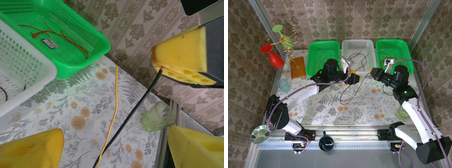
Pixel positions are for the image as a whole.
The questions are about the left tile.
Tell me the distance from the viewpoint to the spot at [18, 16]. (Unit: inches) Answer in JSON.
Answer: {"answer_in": 19.5}
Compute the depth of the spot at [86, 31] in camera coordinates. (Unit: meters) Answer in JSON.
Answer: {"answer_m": 0.540}
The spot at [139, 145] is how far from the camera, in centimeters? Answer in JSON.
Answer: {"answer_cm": 41.9}
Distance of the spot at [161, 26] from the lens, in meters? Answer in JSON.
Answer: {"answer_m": 0.531}
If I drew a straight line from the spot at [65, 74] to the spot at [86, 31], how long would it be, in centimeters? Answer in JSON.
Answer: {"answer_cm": 23.3}
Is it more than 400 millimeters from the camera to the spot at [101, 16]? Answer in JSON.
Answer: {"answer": true}
